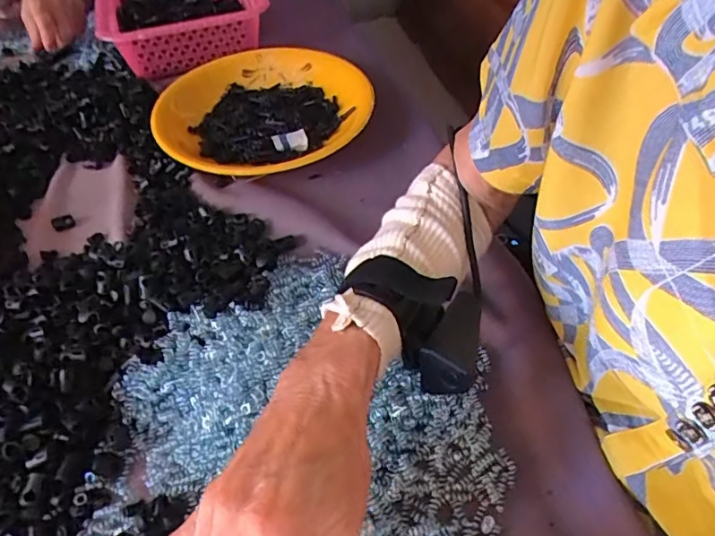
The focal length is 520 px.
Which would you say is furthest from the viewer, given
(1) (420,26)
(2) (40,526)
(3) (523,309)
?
(1) (420,26)

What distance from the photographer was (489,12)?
1.640 meters

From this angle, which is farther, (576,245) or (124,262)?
(124,262)

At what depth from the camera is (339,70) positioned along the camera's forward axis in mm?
629

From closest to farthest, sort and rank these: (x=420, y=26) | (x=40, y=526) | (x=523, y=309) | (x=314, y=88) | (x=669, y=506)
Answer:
(x=669, y=506) < (x=40, y=526) < (x=523, y=309) < (x=314, y=88) < (x=420, y=26)

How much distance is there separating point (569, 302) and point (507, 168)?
103 millimetres

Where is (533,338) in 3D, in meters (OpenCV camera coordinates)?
(0.136, 0.054, 0.400)

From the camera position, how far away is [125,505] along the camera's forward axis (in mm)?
346

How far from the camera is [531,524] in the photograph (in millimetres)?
328

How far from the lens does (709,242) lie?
0.229 metres

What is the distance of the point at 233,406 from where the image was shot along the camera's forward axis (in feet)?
1.190

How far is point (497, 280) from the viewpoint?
1.429 feet

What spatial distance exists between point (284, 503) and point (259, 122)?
468mm

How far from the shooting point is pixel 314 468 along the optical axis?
226 millimetres

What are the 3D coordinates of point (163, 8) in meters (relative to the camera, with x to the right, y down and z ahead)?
(-0.269, -0.360, 0.720)

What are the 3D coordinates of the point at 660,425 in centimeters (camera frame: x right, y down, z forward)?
(18.2, 9.5, 31.2)

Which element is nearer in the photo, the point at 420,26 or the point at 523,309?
the point at 523,309

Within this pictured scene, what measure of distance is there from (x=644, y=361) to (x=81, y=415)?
362mm

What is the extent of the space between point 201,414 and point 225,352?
1.83 inches

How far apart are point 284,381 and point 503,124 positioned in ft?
0.634

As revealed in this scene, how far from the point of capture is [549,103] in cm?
27.8

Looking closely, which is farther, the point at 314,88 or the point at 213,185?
the point at 314,88

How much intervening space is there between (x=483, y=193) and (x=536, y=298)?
0.115 m
